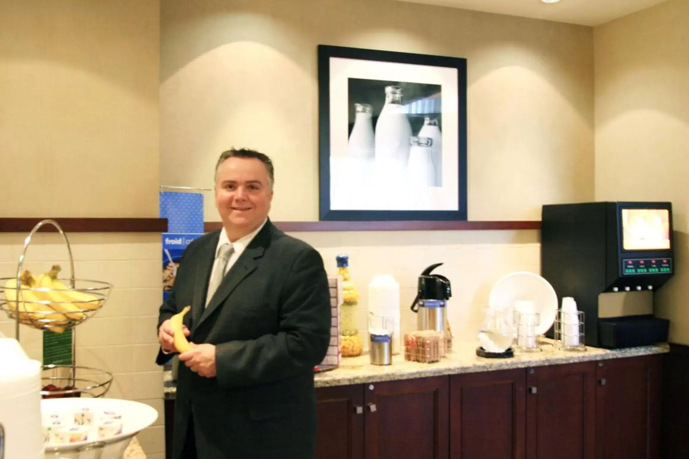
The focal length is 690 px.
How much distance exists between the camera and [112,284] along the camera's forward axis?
2.50 meters

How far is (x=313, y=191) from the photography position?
3.56 m

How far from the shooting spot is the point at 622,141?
4042 millimetres

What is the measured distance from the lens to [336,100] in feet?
11.8

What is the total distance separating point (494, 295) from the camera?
3.80 m

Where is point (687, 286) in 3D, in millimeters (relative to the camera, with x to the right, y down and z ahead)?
(1790, 296, 3601)

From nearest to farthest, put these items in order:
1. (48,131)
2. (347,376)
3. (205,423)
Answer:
(205,423) → (48,131) → (347,376)

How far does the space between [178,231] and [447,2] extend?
201cm

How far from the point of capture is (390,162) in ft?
12.1

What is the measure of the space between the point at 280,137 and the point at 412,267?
100 cm

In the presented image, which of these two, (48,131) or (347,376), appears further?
(347,376)

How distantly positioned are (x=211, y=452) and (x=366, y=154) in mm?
2010

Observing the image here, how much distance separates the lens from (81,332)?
2.48 metres

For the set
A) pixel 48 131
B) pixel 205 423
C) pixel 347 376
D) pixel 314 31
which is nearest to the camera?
pixel 205 423

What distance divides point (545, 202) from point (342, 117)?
54.2 inches

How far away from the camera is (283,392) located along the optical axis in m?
2.06

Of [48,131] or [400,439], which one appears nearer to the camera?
[48,131]

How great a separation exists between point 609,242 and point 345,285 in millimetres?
1365

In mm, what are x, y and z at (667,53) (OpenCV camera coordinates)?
(1743, -950, 3758)

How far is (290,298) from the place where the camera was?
2.06 meters

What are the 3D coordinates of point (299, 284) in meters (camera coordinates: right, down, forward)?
(-0.13, 0.17, 2.07)

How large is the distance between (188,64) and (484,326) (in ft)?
6.47

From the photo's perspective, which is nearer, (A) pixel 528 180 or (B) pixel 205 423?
(B) pixel 205 423
